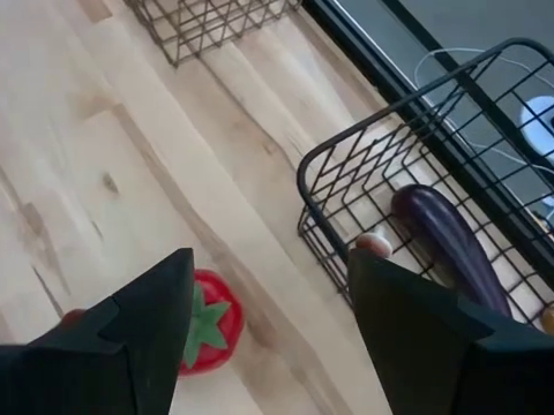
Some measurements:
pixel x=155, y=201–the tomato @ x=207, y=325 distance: 131 mm
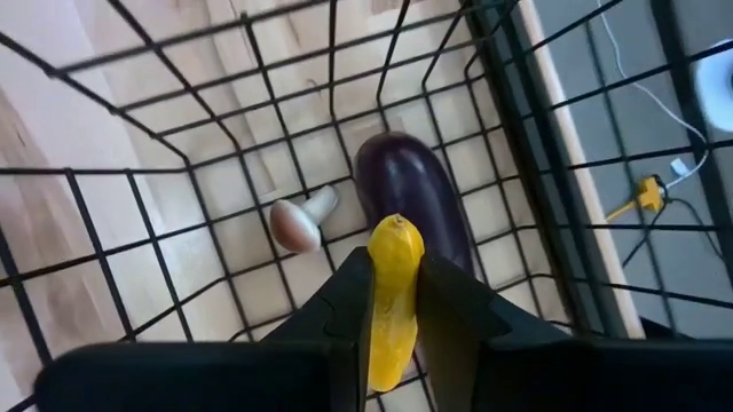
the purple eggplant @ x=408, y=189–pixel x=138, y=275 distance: 137 mm
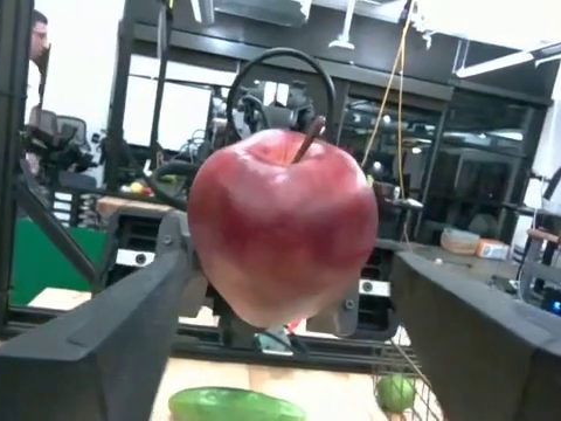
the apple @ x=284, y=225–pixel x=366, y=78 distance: 4830 mm
